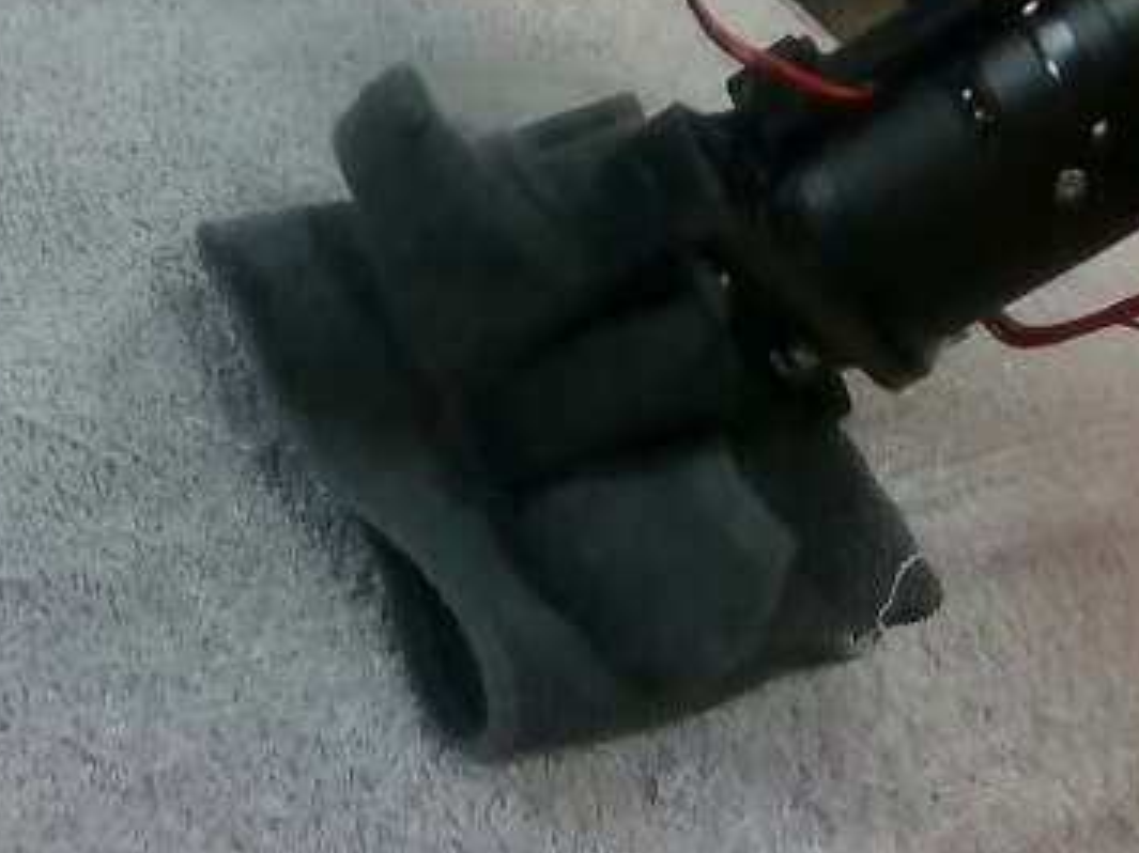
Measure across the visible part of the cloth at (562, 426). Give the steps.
Actual size: about 14.4 cm
Edges: (375, 81), (713, 704)
Size in the image = sqrt((713 - 375)^2 + (704 - 81)^2) = 709 px
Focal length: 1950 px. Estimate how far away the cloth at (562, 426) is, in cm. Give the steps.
Depth = focal length * actual size / size in the image = 1950 * 14.4 / 709 = 39.6 cm
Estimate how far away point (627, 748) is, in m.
0.40
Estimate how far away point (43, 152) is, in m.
0.41
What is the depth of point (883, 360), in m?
0.36
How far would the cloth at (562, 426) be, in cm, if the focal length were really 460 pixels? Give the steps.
Depth = focal length * actual size / size in the image = 460 * 14.4 / 709 = 9.3 cm
